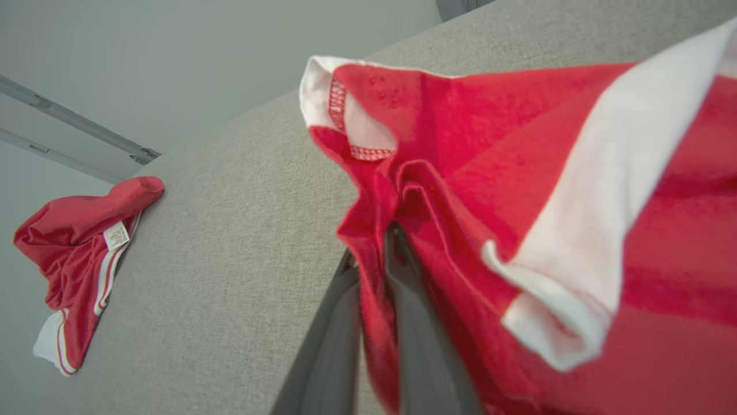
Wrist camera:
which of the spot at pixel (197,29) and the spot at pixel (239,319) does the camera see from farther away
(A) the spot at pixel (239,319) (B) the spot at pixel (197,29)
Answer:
(B)
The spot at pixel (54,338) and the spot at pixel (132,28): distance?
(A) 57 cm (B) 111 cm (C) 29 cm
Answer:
(A)
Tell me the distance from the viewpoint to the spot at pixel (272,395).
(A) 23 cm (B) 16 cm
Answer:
(B)
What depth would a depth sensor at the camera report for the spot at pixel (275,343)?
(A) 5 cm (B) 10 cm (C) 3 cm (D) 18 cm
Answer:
(D)
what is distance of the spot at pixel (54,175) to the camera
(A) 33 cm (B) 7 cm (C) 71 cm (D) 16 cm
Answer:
(C)
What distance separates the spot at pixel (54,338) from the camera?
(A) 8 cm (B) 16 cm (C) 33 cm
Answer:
(C)
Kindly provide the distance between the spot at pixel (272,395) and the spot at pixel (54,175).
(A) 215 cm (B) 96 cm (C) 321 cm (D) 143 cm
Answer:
(B)
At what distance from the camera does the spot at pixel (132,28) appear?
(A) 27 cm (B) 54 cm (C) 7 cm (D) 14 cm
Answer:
(B)
